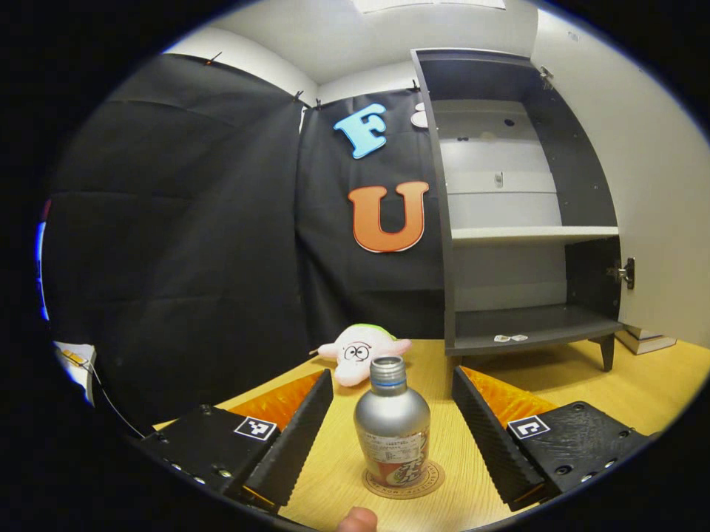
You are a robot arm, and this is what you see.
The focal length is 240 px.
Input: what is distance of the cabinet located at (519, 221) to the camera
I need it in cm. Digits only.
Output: 49.6
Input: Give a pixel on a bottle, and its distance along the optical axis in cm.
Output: (393, 430), 12.1cm
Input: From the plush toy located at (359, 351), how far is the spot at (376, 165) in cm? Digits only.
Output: 77.0
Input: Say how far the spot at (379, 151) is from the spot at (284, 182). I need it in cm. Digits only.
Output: 42.0
